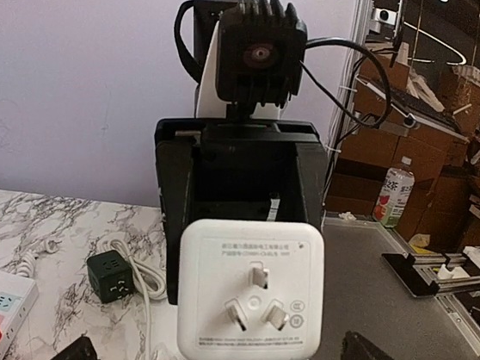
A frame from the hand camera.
### Would a robot that picked up the white charger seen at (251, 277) and carried it to the long white power strip need to move it farther from the camera or closer to the camera?
farther

### If the white charger were picked up and set down at the long white power strip, which way would it have moved across the image: left or right?
left

